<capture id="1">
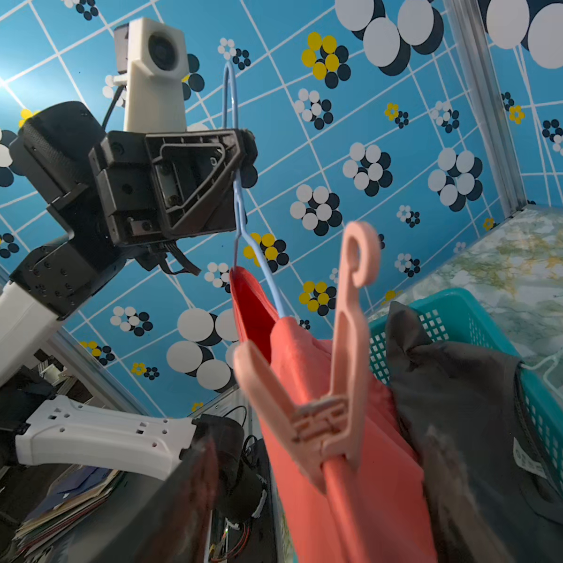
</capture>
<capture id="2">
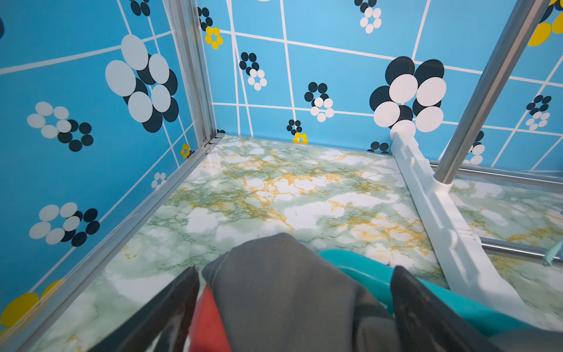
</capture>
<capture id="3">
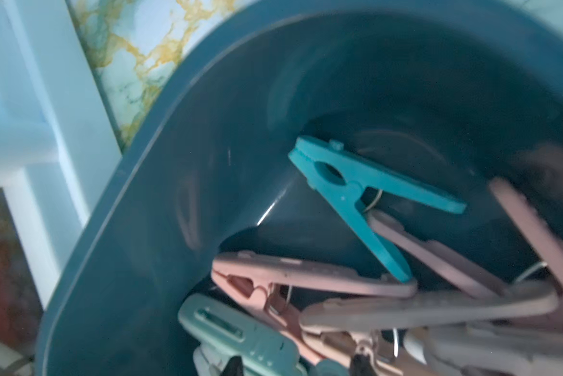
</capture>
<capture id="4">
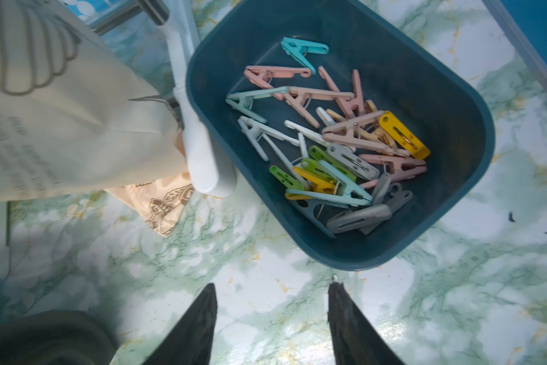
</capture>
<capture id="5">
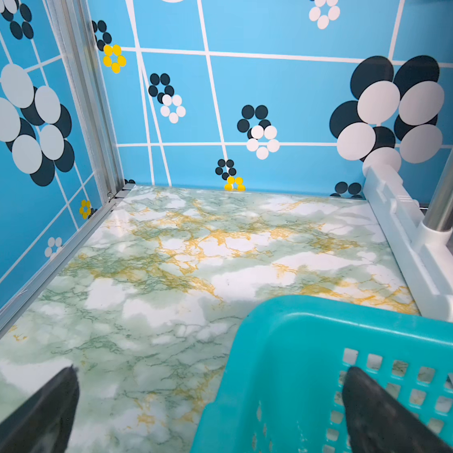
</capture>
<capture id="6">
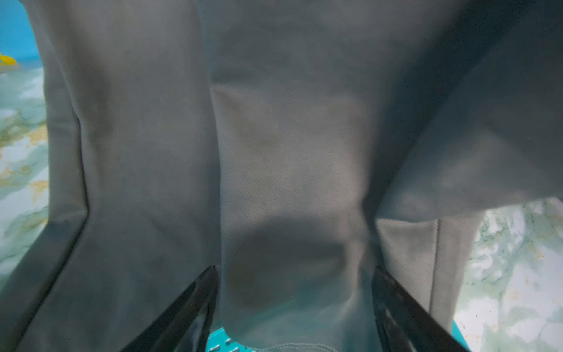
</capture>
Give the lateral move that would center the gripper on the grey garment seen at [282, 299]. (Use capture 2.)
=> Left by 0.004 m.
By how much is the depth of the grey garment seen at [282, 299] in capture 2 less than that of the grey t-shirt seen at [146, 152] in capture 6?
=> 0.035 m.
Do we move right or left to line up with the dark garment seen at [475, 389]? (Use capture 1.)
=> Right.
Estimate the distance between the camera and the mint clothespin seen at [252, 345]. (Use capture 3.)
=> 0.115 m.
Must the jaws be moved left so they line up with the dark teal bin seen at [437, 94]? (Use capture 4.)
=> No.
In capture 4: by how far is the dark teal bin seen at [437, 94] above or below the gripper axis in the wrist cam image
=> Up by 0.071 m.
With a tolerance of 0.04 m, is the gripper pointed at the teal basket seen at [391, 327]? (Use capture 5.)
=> No.
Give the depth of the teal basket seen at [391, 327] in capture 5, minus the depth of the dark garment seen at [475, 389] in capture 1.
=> -0.232 m.
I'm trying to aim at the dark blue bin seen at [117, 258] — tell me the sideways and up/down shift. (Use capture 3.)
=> Left by 0.048 m and up by 0.032 m.
